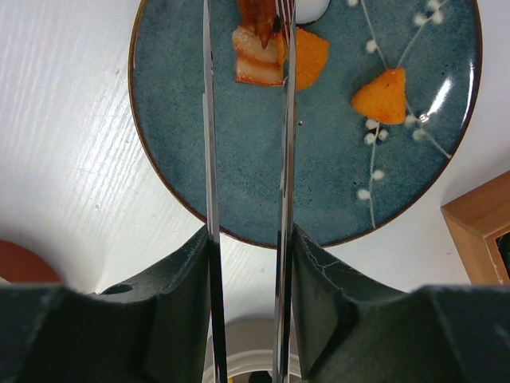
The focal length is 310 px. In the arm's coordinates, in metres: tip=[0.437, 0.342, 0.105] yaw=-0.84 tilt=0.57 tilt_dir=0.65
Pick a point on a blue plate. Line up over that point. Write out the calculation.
Blue plate: at (362, 171)
Where the gripper would land: (246, 182)
Error right in the image ≈ 0.083 m
Error up in the image ≈ 0.007 m
Image right, in the arm's axes = (cos(yaw), sin(yaw)) = (cos(-0.84), sin(-0.84)) = (0.667, -0.745)
Image up, in the arm's axes = (-sin(yaw), cos(yaw)) = (0.745, 0.667)
Move = error right × image right + error up × image up = 0.083 × (0.667, -0.745) + 0.007 × (0.745, 0.667) = (0.061, -0.057) m
Target = tip + move = (0.437, 0.342) + (0.061, -0.057) = (0.498, 0.285) m
Distance to move = √(0.061² + (-0.057)²) = 0.083 m
Lined up already (within 0.02 m)? 0.083 ≥ 0.02, so no
